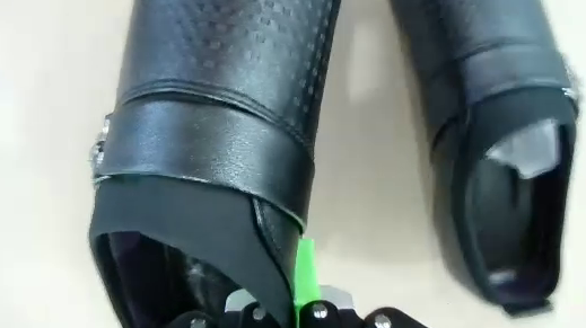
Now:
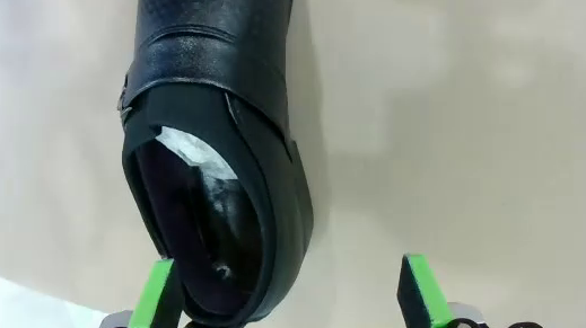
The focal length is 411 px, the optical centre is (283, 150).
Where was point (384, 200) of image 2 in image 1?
[90, 250]
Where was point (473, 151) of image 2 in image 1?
hidden
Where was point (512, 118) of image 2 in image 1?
hidden
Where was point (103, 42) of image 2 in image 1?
out of view
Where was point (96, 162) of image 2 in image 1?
out of view
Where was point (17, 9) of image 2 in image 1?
out of view
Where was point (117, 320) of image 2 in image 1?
on the gripper
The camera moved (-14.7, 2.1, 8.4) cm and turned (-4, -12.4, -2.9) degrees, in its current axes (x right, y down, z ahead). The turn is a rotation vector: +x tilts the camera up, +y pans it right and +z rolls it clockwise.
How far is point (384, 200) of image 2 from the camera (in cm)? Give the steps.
Same point in image 1: (90, 250)
Lens distortion: too large to triangulate
Depth: about 23.6 cm
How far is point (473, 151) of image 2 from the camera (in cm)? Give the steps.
Same point in image 1: hidden, so can't triangulate
Depth: about 21.1 cm
